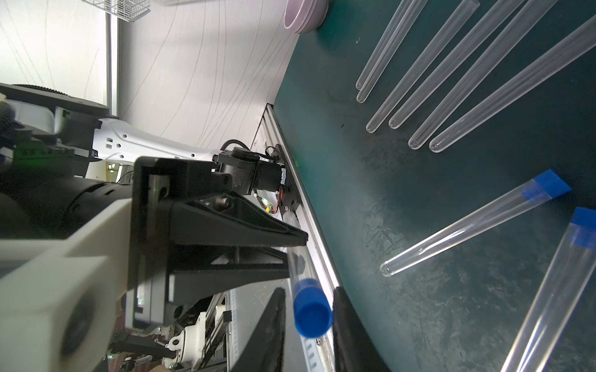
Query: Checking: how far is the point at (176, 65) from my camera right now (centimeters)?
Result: Roughly 55.4 cm.
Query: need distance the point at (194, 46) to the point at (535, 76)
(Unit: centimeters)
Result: ~65.0 cm
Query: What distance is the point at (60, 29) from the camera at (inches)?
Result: Approximately 17.7 in.
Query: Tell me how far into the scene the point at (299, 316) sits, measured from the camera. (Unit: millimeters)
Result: Around 80 mm.
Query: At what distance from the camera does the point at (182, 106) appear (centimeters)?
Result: The camera is 61.6 cm from the point at (182, 106).
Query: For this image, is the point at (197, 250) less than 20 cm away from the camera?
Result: yes
